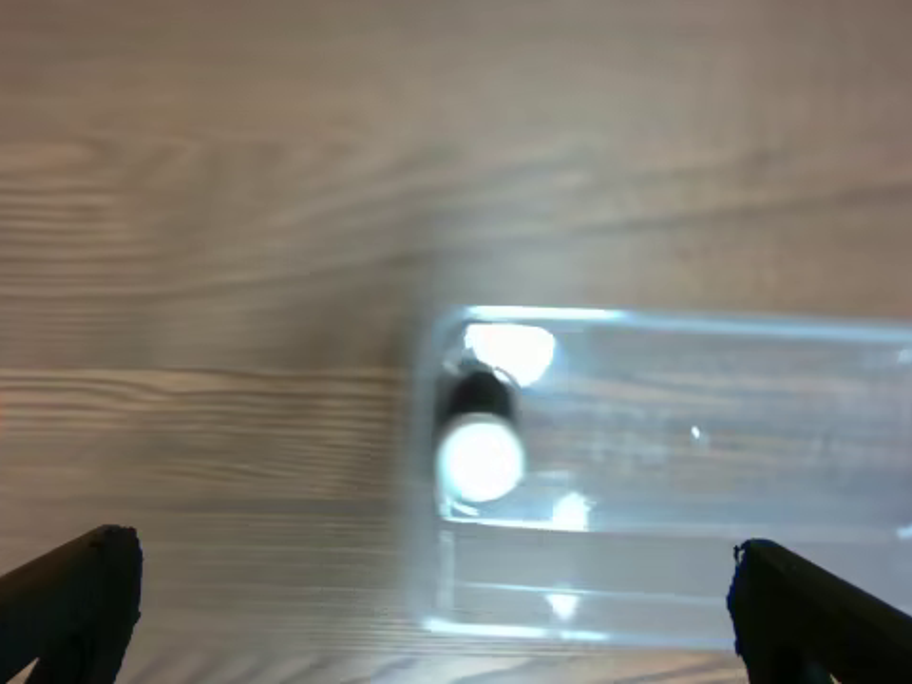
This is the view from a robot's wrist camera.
(1) you're the gripper. is the container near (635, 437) less than 700 mm from your fingertips?
Solution: Yes.
